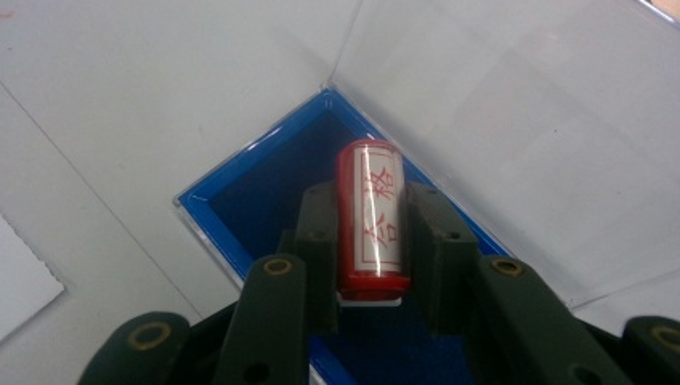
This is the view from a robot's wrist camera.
**Tell me how far it is between the spot at pixel <347, 122> and the spot at pixel <28, 84>. I need it in centimetres. Digits only.**
16

**Tell me how far it is between the spot at pixel <313, 368> and the spot at pixel <191, 271>. I need it in centimetres. Digits only.**
6

**Tell me how far it is between the spot at pixel <361, 241> and the spot at pixel <95, 93>. I need it in centimetres. Digits only.**
16

**Depth of the spot at pixel <347, 122> from the viewer, in centimetres? Digits only.**
15

**How far from the camera would you say the spot at pixel <191, 271> is, in centimetres? Digits only.**
14

